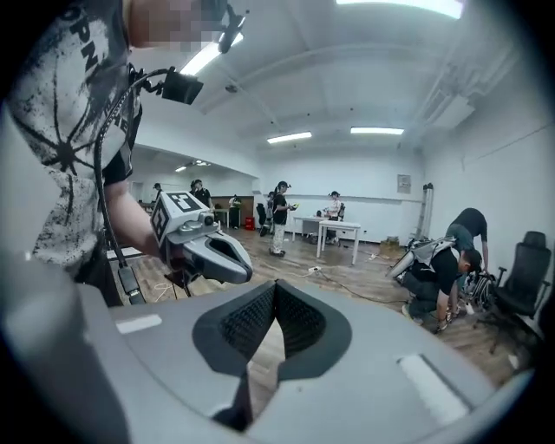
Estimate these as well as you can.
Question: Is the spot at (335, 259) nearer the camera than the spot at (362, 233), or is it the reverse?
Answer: the spot at (335, 259)

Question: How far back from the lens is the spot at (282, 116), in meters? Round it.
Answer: approx. 3.0 m

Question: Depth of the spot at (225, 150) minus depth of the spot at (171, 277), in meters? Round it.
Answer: approx. 3.2 m

